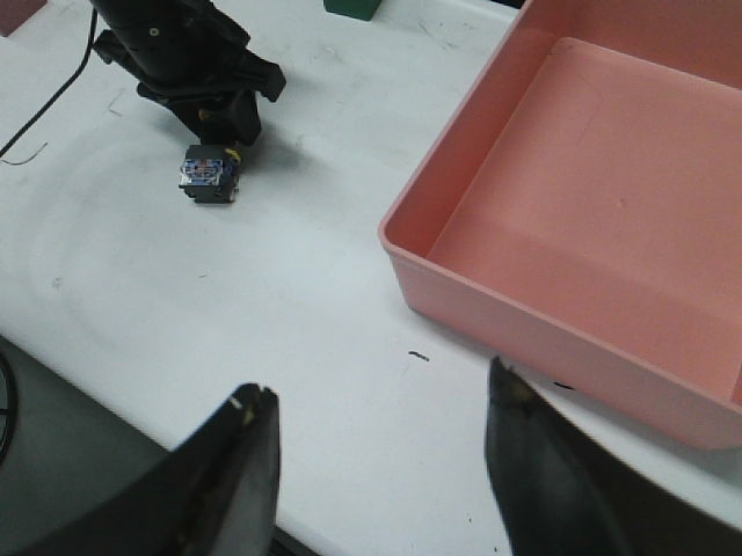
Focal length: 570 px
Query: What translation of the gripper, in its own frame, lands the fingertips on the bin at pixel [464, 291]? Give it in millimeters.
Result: Go 50 millimeters to the right, 56 millimeters down and 197 millimeters forward.
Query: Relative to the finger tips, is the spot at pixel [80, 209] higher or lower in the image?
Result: The spot at pixel [80, 209] is higher in the image.
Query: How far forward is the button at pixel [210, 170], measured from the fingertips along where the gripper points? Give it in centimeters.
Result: It's 35.3 centimeters.
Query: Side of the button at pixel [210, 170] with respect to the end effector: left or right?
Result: It's left for the button at pixel [210, 170].
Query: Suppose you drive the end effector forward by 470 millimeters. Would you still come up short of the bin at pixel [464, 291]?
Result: nope
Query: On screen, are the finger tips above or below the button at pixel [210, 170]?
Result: In the camera image, the finger tips are below the button at pixel [210, 170].
